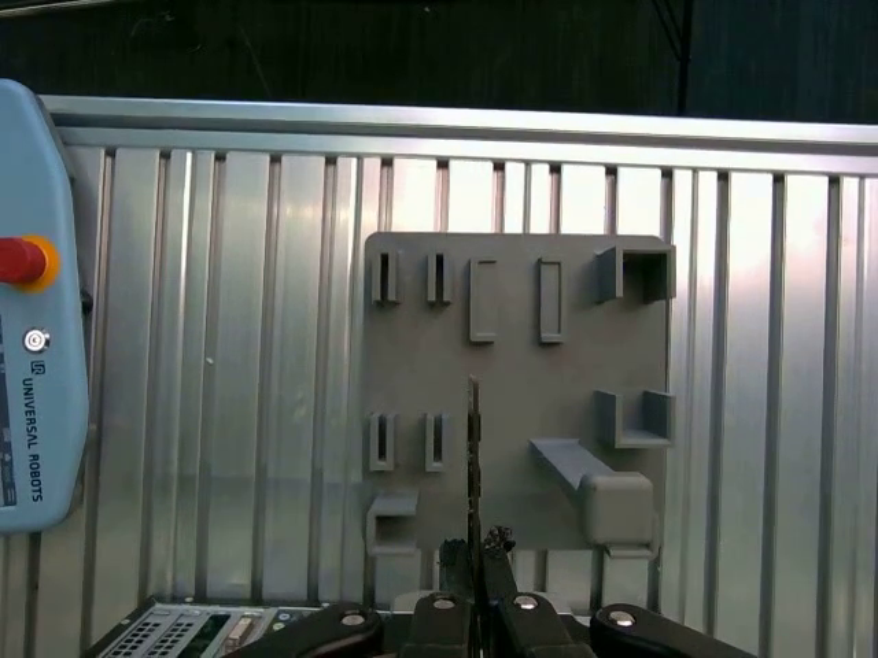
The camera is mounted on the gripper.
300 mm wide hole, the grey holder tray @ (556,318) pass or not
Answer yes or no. yes
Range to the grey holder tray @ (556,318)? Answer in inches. approximately 14.2 in
